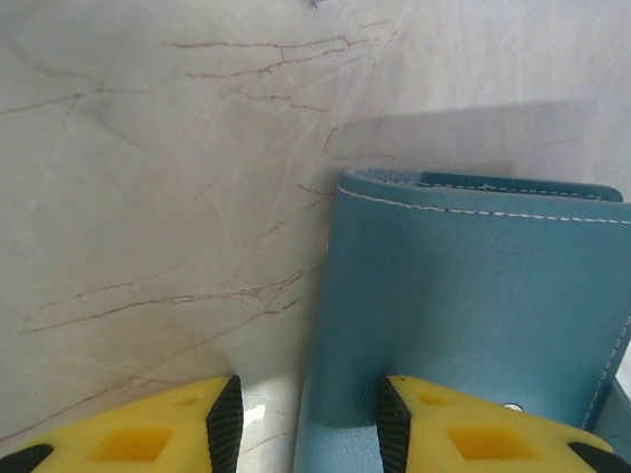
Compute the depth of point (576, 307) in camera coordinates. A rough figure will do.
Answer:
4 in
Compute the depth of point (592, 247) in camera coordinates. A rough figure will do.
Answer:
4 in
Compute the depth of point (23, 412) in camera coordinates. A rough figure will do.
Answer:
3 in
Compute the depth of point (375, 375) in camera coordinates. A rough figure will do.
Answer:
4 in
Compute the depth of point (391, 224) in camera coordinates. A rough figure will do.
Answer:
3 in
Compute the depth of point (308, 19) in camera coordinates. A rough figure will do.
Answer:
3 in
